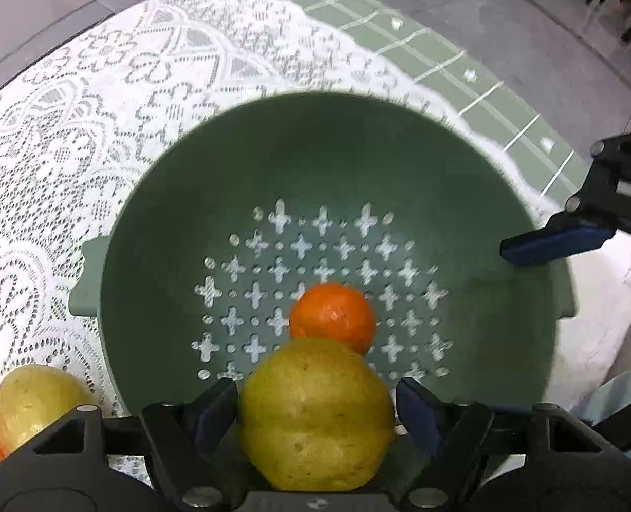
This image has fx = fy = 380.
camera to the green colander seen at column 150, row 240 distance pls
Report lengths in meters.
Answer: I'd estimate 0.160m.
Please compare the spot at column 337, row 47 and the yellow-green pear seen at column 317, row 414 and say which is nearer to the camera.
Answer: The yellow-green pear seen at column 317, row 414 sits closer.
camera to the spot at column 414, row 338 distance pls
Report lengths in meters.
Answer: 0.222m from the camera.
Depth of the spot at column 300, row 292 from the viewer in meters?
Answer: I'd estimate 0.225m.
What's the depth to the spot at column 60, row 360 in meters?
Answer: That's 0.191m.
